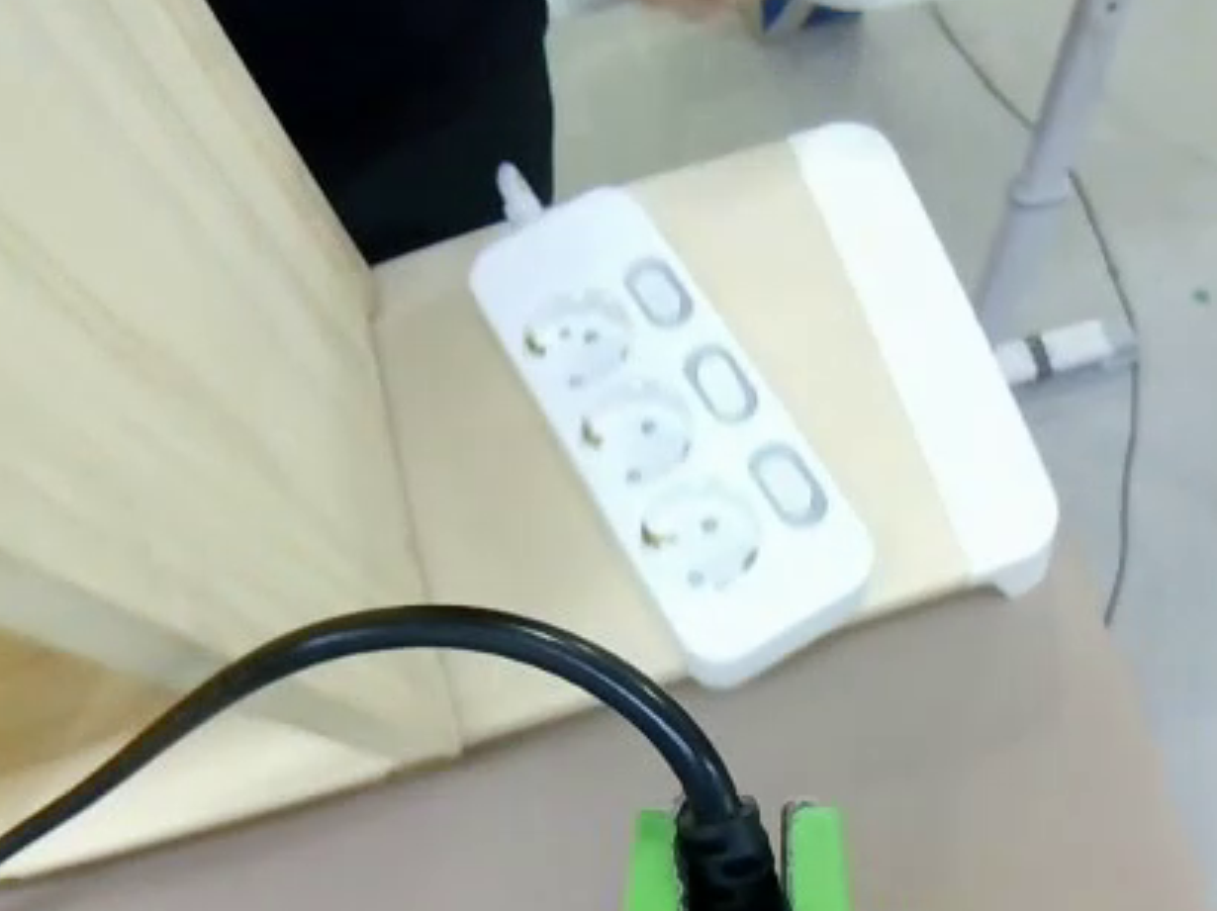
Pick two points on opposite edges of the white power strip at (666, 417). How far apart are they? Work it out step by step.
Actual span ≈ 6.7 cm
Opposite edges: (576, 469), (751, 369)
Span in pixels = sqrt((751 - 576)^2 + (469 - 369)^2) = 202 px
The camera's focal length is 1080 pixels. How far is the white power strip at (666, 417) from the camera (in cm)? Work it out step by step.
Depth = focal length * actual span / span in pixels = 1080 * 6.7 / 202 = 35.8 cm
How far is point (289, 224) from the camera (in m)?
0.322
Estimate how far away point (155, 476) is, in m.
0.183
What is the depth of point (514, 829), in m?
0.411
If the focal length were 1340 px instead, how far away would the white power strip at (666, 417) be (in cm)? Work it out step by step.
Depth = focal length * actual span / span in pixels = 1340 * 6.7 / 202 = 44.4 cm
